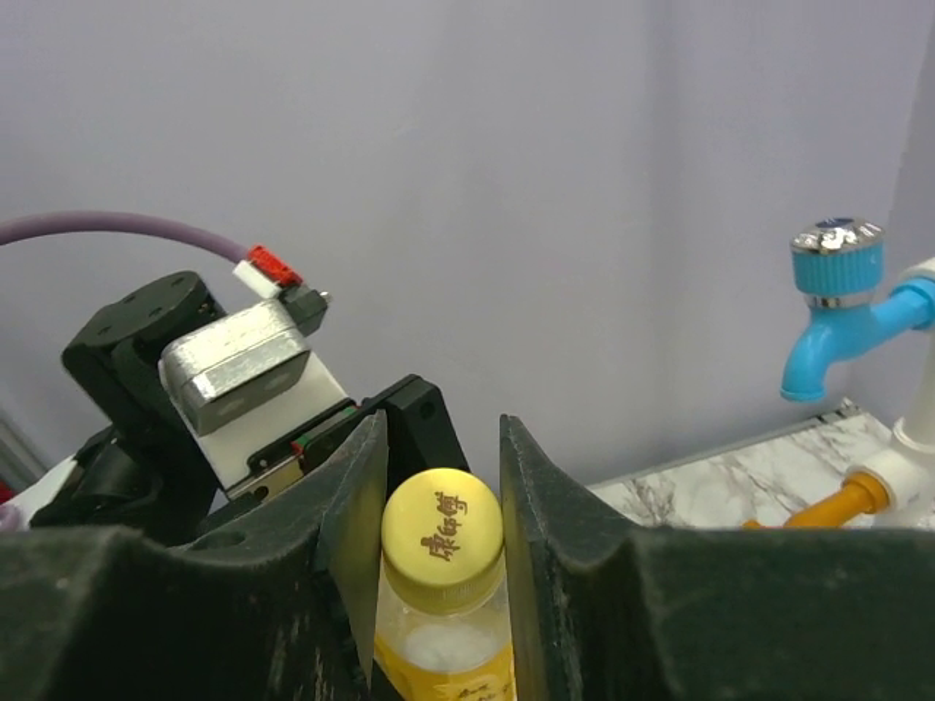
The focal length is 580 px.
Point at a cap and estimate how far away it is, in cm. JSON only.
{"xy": [443, 519], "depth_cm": 13.0}
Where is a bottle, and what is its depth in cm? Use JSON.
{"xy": [443, 646], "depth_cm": 15.2}
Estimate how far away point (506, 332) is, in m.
0.664
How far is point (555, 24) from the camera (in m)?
0.502
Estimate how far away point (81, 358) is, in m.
0.250
